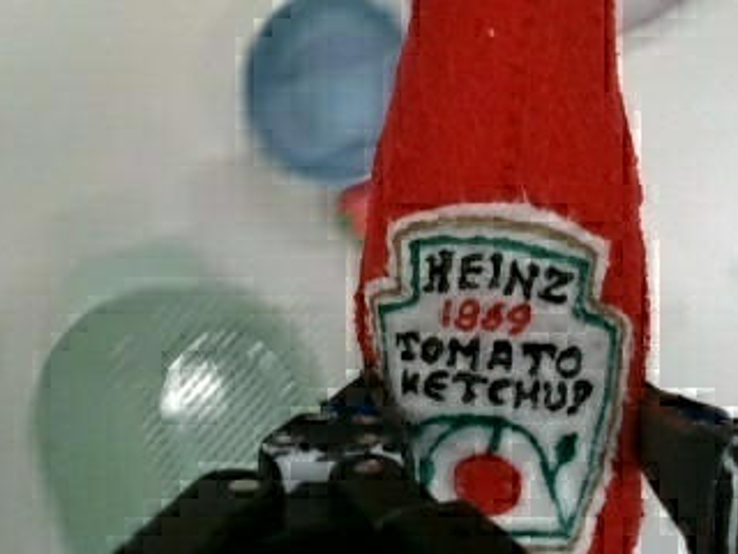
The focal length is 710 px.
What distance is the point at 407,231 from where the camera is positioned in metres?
0.135

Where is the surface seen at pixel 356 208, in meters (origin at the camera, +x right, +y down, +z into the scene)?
(-0.008, -0.042, 0.438)

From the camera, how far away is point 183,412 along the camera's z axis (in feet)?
1.393

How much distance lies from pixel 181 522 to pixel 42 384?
14.57 inches

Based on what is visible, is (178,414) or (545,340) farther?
(178,414)

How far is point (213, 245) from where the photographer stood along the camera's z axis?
17.12 inches

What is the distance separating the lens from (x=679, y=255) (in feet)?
1.460

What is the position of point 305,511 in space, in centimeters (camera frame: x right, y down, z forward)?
(-1.0, 3.5, 10.7)

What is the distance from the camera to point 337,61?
0.449 meters

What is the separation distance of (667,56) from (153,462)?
408mm

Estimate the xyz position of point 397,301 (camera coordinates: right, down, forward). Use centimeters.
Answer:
(0.6, 0.5, 13.7)

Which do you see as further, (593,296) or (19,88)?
(19,88)

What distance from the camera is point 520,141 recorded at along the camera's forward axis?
0.428 feet

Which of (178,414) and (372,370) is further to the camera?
(178,414)

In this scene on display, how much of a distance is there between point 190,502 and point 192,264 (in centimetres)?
34.5

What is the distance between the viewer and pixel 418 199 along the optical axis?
0.441 feet

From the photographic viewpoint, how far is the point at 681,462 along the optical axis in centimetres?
13.7

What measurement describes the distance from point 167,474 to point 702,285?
344mm

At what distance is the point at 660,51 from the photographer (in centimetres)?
45.9

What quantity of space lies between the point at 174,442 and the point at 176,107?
0.205 m

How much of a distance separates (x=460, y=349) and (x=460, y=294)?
11mm
